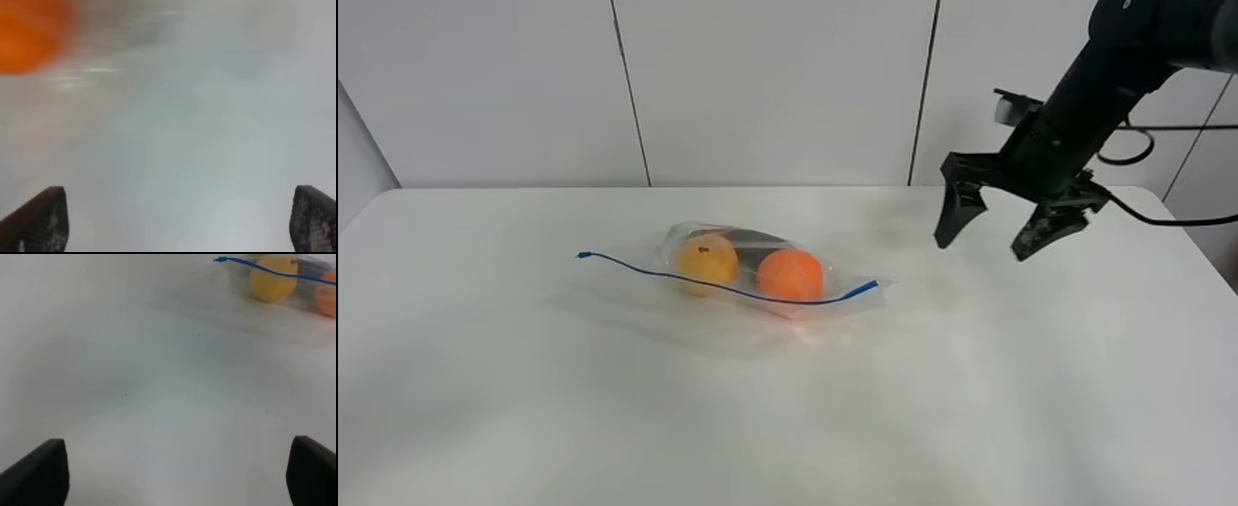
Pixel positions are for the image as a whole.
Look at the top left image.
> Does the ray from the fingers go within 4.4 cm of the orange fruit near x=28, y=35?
No.
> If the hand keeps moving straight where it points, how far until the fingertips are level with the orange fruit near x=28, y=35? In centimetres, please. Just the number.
10
